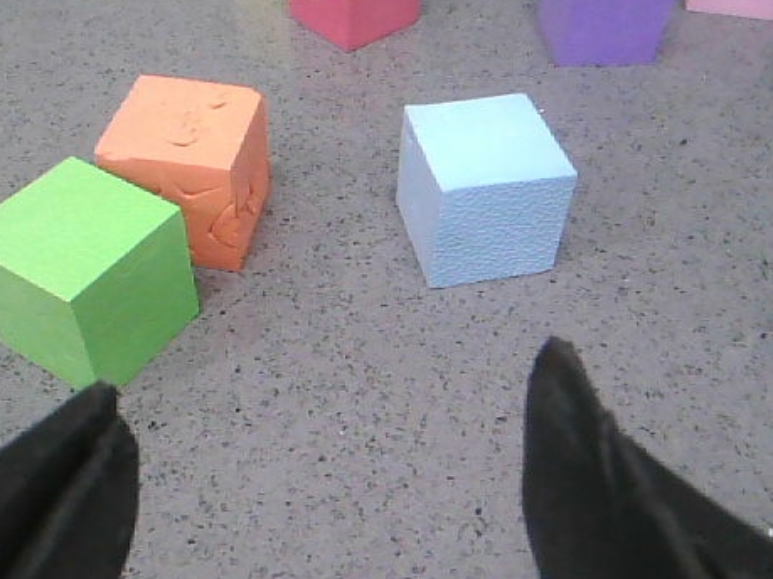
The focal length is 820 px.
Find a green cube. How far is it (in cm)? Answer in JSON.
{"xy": [78, 261], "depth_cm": 30.2}
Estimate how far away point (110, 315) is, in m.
0.311
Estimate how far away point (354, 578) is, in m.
0.283
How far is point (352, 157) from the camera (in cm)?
44.7
